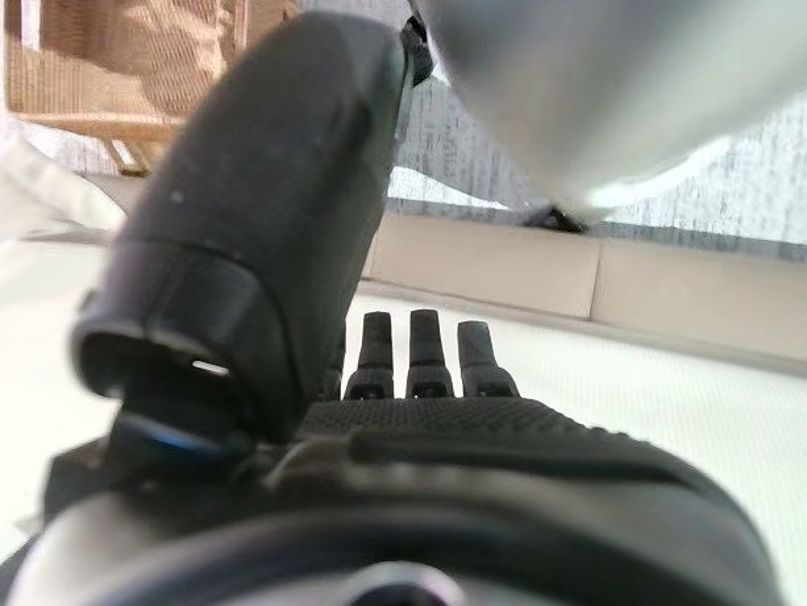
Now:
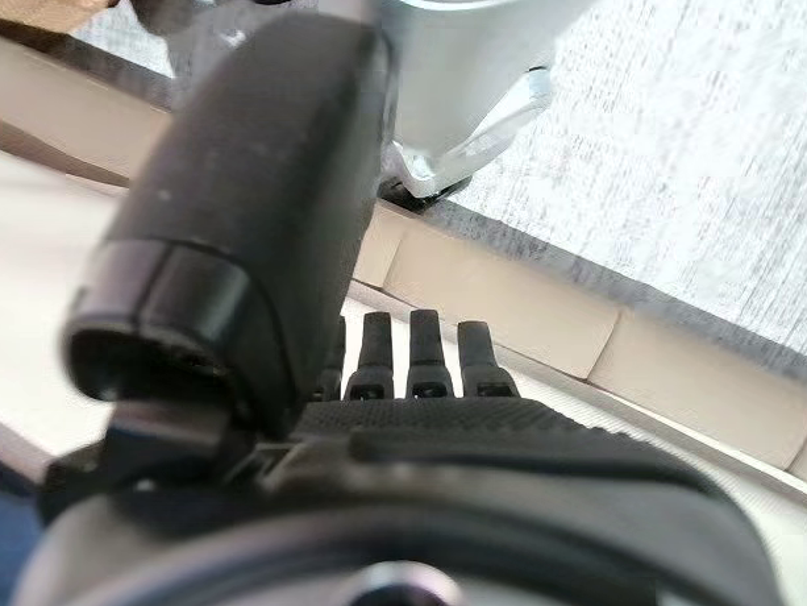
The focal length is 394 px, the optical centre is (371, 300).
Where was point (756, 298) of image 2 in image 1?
out of view
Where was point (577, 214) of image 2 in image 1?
[766, 197]
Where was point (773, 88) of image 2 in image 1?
out of view
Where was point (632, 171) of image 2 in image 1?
out of view
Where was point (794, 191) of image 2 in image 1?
out of view
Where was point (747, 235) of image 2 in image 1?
out of view
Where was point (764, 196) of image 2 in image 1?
out of view
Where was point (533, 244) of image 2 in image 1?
[722, 242]
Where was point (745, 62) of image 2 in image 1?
out of view
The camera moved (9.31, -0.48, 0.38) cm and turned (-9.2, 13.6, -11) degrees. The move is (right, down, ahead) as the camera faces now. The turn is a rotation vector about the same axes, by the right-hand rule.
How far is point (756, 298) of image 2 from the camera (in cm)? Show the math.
Same point in image 1: out of view, so can't triangulate
Depth by eye ≈ 53.4 cm
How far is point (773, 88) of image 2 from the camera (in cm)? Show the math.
Same point in image 1: out of view, so can't triangulate
Depth by eye ≈ 51.2 cm
